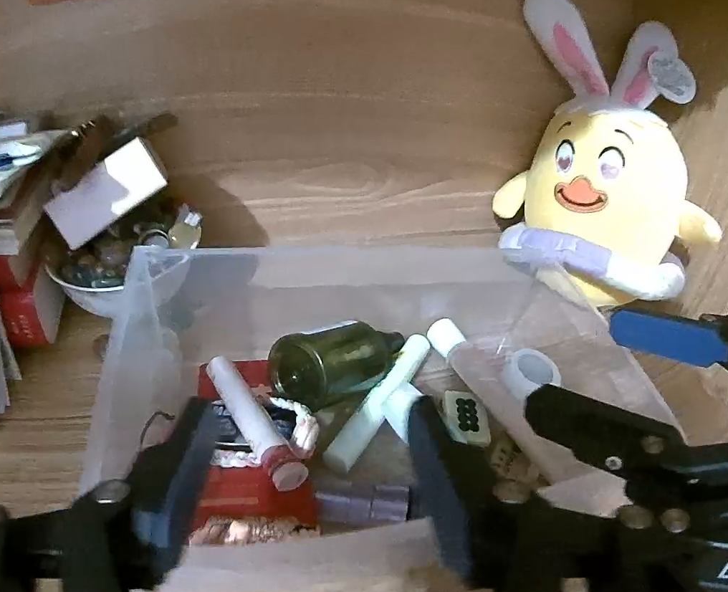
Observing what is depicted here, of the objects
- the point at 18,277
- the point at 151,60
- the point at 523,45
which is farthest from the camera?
the point at 523,45

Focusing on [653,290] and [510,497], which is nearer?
[510,497]

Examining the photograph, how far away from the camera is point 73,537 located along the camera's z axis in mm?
55

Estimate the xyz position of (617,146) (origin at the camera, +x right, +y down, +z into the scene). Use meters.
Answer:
(0.199, -0.113, 0.286)

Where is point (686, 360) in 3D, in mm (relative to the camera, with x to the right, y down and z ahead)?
(141, 27, 152)

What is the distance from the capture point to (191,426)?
98 millimetres

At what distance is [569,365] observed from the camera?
256mm

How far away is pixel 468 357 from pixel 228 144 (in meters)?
0.22

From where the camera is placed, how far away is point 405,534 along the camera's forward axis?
123 mm

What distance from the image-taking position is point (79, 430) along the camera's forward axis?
199mm

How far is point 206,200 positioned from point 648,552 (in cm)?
33.5

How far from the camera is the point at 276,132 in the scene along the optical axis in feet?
1.00

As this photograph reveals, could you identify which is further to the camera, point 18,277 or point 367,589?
point 18,277

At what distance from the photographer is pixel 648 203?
282 millimetres

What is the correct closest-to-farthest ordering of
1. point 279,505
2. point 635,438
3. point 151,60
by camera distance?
point 635,438, point 279,505, point 151,60

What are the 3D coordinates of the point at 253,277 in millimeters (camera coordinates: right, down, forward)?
(-60, -10, 234)

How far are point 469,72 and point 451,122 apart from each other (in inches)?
1.88

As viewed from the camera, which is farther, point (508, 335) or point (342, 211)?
point (342, 211)

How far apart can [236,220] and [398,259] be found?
0.505ft

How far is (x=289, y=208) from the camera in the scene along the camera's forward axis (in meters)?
0.35

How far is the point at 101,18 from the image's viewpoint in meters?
0.20

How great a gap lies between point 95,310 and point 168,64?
0.17m

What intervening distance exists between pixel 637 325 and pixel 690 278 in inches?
10.14
